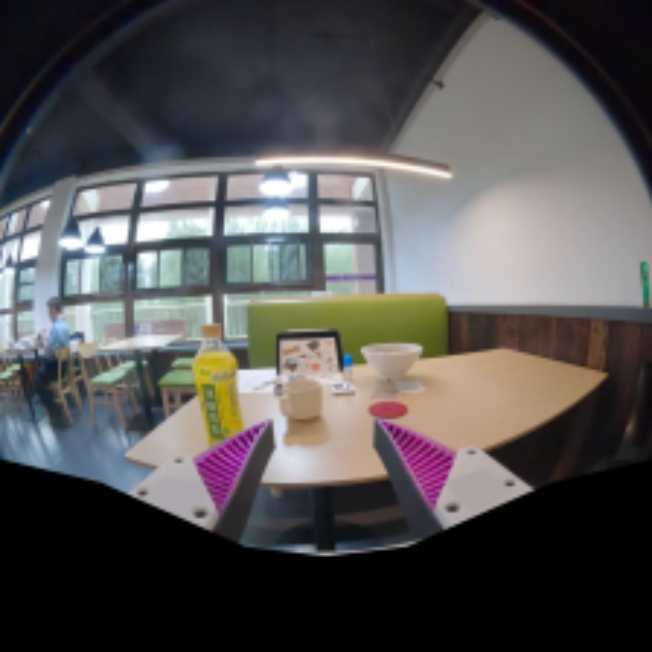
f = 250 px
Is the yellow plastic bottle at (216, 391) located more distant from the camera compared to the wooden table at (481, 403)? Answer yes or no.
No.
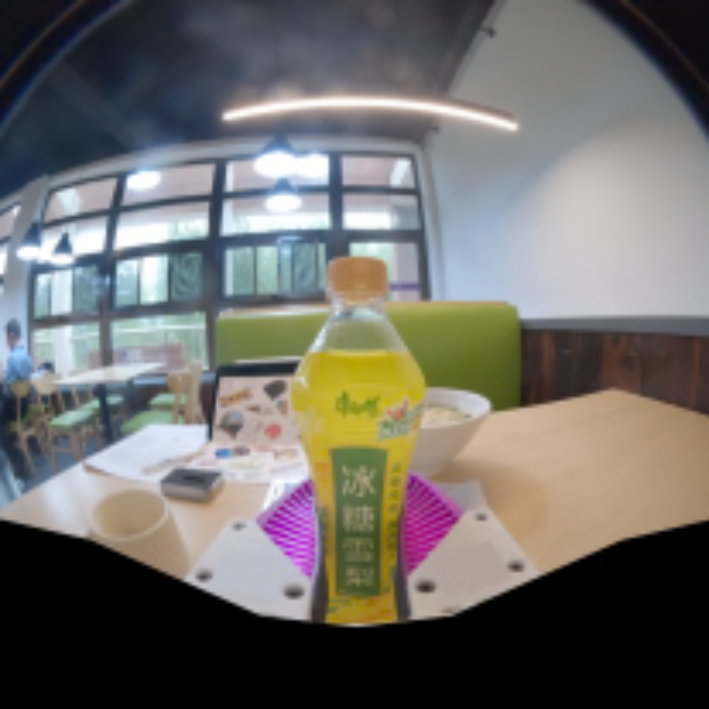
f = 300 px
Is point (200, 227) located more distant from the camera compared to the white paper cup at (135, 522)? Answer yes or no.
Yes.
